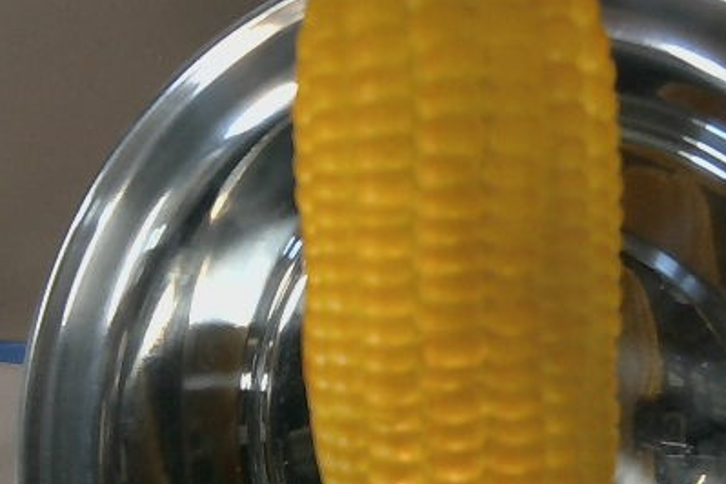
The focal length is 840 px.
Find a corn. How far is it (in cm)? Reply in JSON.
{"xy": [455, 131], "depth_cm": 11.0}
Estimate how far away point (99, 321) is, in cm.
23.1
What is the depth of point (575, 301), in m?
0.117
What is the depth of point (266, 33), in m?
0.207
